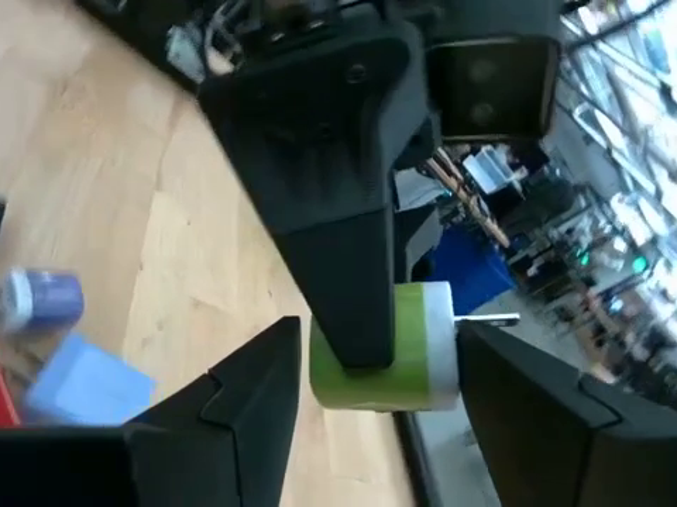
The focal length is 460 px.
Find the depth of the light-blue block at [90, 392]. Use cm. around 22.5 centimeters
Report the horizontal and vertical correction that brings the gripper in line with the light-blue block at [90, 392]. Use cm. 13.1 centimeters to the left / 8.7 centimeters down
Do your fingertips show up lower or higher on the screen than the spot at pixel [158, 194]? lower
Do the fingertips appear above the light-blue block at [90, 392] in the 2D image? yes
